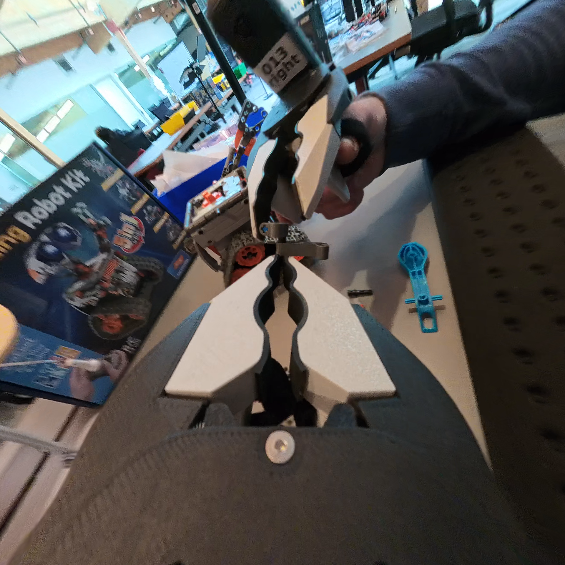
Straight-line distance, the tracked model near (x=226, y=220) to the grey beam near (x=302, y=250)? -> 15.9 cm
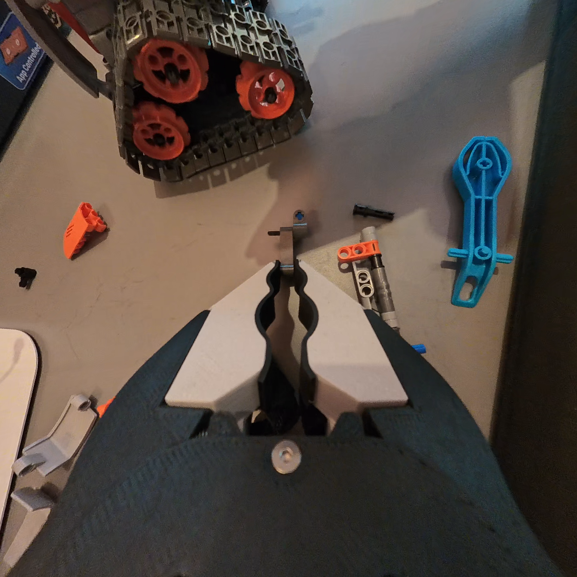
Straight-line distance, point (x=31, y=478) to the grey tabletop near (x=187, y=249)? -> 18.4 cm
